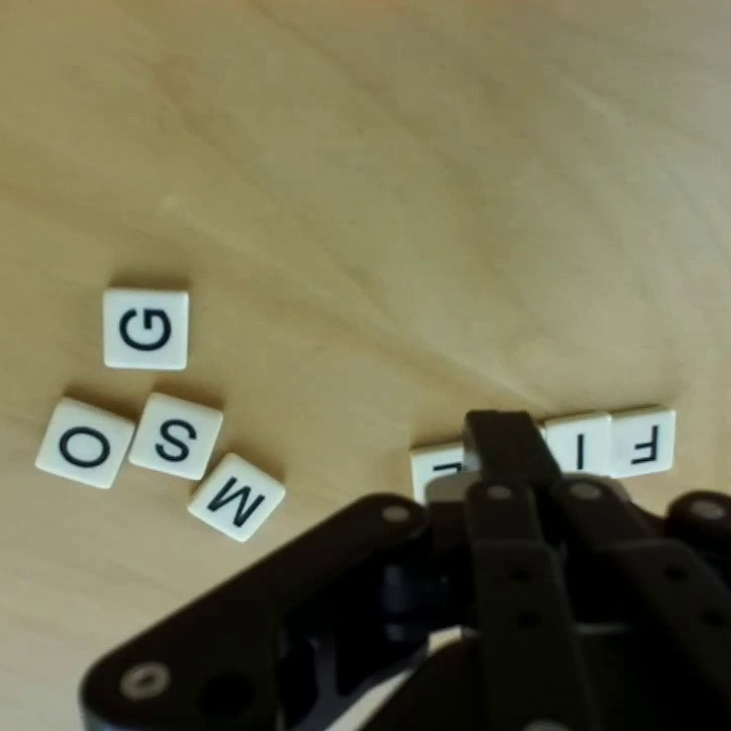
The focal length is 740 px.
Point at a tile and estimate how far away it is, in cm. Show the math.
Pixel: (173, 448)
Endpoints: (138, 426), (213, 448)
Size in the image = √((213 - 138)² + (448 - 426)²) = 78 px
Real size ≈ 1.9 cm
Depth = focal length · real size / size in the image = 740 · 1.9 / 78 = 18.0 cm
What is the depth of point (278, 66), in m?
0.160
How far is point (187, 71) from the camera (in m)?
0.158
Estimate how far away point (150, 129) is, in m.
0.160
